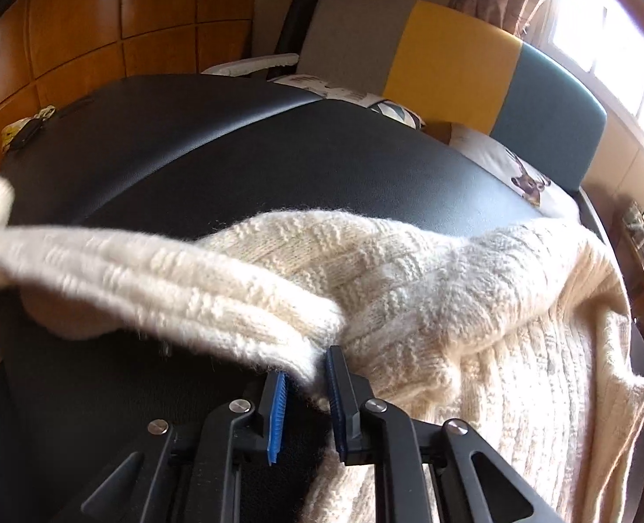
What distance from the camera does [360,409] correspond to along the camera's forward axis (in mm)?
74

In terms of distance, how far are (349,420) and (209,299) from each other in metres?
0.077

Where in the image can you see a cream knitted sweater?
(444, 283)

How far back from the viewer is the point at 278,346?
0.107 m

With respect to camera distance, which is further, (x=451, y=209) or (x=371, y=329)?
(x=451, y=209)

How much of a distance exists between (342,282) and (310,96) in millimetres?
405

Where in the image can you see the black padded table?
[225, 165]

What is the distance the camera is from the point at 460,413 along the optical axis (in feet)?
0.380

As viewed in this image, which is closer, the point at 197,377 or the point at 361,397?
the point at 361,397

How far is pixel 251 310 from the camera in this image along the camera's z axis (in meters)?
0.112

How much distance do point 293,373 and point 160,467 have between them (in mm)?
66

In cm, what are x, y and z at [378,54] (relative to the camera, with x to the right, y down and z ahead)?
(20.0, -70.4, 70.2)

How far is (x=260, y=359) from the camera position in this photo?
4.02 inches

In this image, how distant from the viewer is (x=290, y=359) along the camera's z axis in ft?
0.341

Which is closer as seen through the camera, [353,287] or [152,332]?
[152,332]

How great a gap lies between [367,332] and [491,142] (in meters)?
0.793

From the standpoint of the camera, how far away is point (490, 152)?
597mm

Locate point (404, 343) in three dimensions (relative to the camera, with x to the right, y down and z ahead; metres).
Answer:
(0.037, 0.036, 0.111)

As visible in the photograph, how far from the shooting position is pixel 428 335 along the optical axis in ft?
0.357
